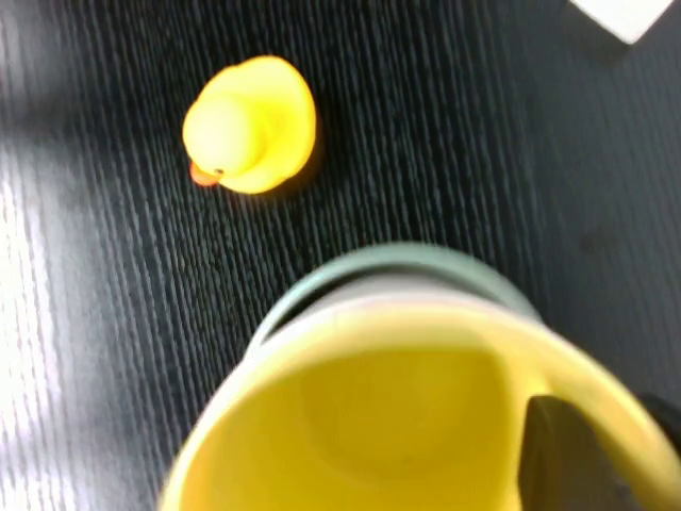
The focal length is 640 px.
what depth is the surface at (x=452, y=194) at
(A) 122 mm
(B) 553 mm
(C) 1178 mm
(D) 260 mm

(D)

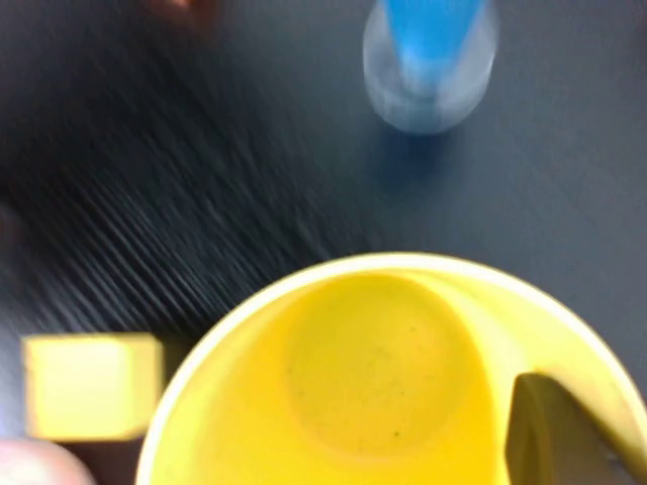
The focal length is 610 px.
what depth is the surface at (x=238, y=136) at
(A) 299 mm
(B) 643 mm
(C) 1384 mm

(A)

